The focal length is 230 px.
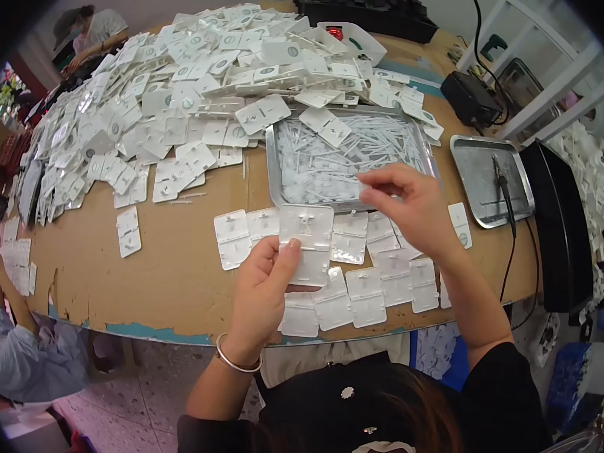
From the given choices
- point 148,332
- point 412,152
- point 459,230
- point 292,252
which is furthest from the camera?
point 412,152

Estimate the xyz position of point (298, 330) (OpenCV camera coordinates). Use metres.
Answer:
(-0.006, 0.146, 0.302)

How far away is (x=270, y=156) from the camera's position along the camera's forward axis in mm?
355

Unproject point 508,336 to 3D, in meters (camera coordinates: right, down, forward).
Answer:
(0.298, 0.148, 0.202)

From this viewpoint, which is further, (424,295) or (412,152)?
(412,152)

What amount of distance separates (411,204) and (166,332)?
0.388 m

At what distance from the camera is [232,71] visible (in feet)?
1.205

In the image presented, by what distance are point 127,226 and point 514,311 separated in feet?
7.322

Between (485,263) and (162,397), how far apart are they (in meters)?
1.629

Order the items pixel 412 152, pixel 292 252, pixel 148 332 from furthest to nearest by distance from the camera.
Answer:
pixel 412 152
pixel 148 332
pixel 292 252

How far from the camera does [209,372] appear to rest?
219 millimetres

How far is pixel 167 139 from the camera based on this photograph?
1.156 feet

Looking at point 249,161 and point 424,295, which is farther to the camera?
point 249,161

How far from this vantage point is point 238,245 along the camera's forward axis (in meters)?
0.336

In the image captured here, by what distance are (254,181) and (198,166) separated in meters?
0.102

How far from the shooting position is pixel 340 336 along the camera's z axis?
1.015 feet

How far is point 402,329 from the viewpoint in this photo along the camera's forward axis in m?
0.318

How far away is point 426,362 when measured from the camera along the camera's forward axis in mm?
949

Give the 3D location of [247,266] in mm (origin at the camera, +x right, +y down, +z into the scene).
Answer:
(-54, 39, 222)

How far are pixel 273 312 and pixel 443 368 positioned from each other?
1336 millimetres

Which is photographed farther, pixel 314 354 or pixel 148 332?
pixel 314 354

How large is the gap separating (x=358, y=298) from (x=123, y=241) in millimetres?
421

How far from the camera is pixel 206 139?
36.6 centimetres
